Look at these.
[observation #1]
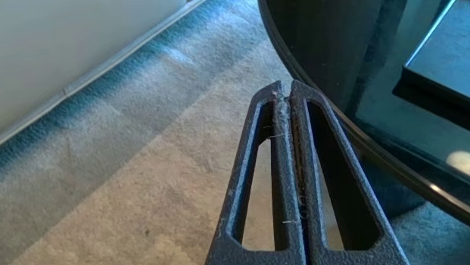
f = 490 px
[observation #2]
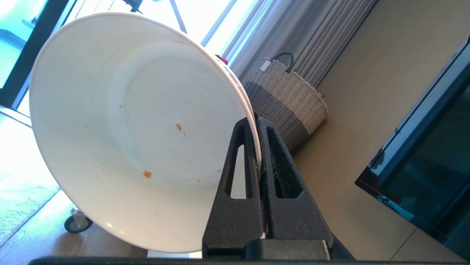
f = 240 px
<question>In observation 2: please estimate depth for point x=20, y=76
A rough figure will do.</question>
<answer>Around 1425 mm</answer>
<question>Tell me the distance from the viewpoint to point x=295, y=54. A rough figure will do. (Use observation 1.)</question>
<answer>Around 581 mm</answer>
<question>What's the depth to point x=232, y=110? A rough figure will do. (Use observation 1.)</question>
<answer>Around 1137 mm</answer>
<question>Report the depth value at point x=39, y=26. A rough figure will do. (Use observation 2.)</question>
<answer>Around 1384 mm</answer>
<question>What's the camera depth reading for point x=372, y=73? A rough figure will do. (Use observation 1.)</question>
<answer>Around 568 mm</answer>
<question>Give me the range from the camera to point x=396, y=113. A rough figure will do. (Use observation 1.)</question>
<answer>Around 525 mm</answer>
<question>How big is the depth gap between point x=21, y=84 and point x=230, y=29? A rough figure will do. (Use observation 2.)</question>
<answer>Around 202 mm</answer>
